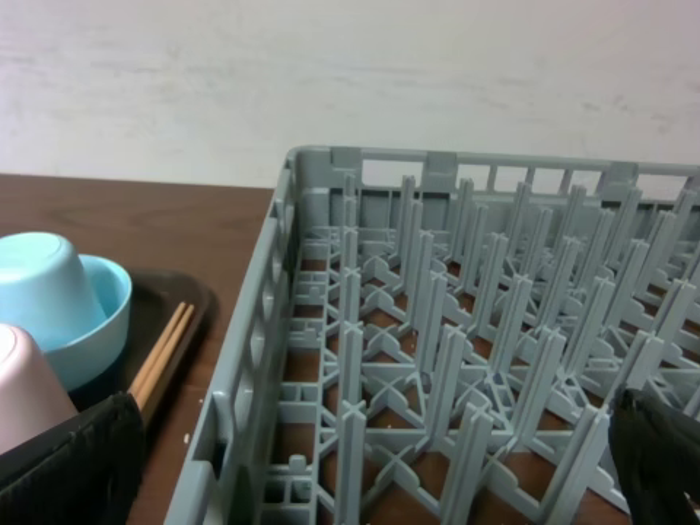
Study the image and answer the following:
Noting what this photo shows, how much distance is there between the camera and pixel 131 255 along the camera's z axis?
1.500 ft

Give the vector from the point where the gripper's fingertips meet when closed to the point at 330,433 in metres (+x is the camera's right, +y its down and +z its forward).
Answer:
(-0.014, 0.065, 0.180)

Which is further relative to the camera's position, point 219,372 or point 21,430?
point 21,430

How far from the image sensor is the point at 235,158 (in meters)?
0.594

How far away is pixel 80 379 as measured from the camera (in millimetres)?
300

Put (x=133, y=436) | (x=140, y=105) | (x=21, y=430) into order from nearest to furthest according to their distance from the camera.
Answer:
1. (x=133, y=436)
2. (x=21, y=430)
3. (x=140, y=105)

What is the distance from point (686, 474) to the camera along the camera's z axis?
2.70 inches

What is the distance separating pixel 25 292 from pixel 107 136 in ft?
1.239

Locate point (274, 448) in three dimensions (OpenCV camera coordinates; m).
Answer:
(-0.042, 0.106, 0.270)

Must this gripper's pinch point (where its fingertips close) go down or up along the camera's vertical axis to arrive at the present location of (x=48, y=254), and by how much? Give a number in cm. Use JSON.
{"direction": "up", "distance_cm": 3.9}

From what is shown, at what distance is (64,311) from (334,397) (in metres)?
0.173

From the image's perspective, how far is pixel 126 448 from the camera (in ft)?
0.315

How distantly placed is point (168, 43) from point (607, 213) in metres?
0.488

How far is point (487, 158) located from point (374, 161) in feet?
0.378

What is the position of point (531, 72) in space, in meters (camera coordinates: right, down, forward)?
(0.205, -0.215, 0.524)

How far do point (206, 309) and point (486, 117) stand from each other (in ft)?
1.262

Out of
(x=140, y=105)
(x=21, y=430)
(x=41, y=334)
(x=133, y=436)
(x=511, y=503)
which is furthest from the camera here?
(x=140, y=105)

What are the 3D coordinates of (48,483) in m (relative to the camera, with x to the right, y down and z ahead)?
(-0.046, 0.034, 0.073)

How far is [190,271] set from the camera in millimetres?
439

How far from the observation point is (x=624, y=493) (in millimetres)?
85

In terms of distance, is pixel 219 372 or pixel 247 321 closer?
pixel 219 372

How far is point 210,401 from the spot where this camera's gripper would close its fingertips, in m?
0.106

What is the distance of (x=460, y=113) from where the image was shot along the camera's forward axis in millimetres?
551

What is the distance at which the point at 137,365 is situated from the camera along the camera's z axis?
329mm

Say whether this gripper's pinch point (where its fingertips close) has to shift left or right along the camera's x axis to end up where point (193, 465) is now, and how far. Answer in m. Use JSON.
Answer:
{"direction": "left", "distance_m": 0.055}

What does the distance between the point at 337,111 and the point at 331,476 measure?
0.421 meters

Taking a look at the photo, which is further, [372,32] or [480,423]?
[372,32]
